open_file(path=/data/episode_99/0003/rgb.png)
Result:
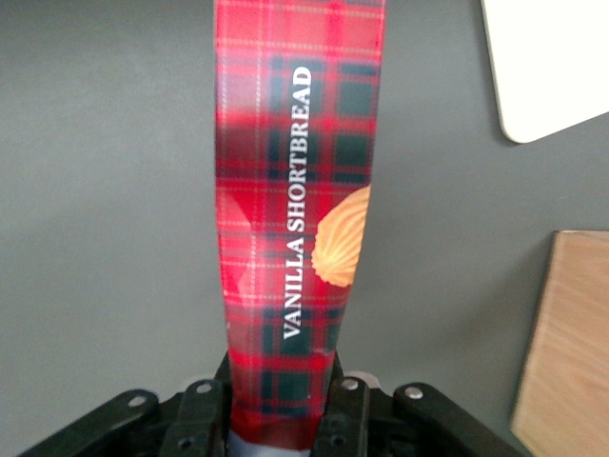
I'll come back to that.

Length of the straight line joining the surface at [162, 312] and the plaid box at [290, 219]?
about 0.419 m
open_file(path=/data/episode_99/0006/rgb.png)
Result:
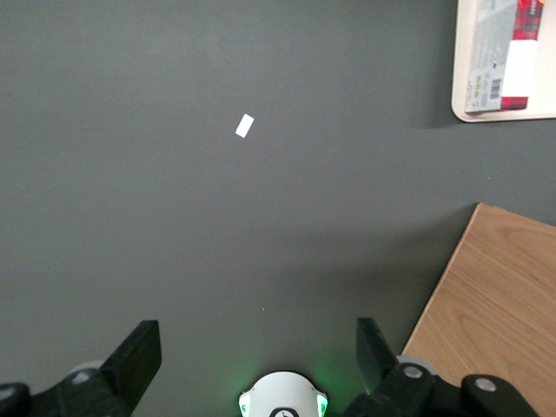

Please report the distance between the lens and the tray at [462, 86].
about 0.564 m
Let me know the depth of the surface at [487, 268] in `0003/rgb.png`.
about 0.534 m
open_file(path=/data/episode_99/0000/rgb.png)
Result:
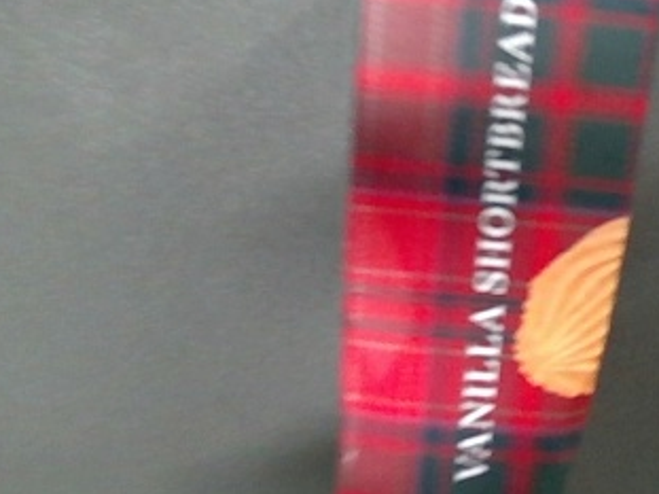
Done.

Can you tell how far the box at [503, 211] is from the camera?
about 0.112 m
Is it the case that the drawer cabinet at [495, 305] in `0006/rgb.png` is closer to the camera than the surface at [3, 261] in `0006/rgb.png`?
yes
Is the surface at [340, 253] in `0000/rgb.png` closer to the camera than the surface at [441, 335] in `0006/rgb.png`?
yes
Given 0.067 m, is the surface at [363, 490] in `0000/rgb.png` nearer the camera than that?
no
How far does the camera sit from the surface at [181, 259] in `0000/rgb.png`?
about 0.220 m
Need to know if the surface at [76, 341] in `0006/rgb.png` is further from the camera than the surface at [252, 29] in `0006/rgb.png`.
yes
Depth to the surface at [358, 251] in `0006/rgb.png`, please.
about 0.642 m
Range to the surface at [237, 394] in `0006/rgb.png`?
about 0.723 m
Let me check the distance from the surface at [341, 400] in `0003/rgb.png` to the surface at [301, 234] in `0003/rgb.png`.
about 0.051 m
